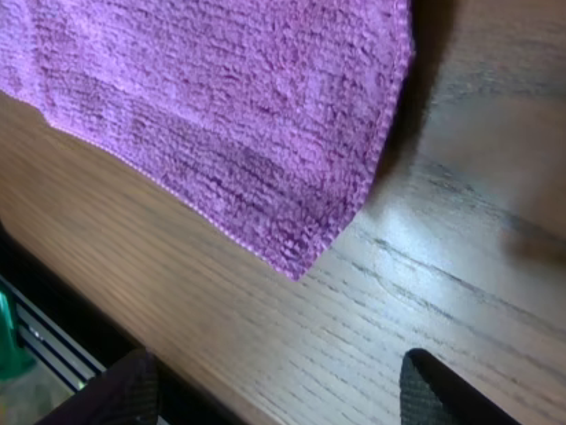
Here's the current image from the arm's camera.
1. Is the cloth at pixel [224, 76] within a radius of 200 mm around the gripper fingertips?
yes
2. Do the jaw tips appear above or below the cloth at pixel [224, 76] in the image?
below
